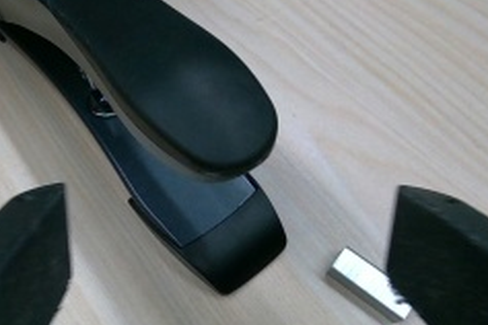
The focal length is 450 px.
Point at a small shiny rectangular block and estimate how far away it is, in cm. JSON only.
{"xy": [369, 282], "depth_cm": 18.2}
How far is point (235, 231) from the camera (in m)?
0.192
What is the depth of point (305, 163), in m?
0.216
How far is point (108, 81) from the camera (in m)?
0.128
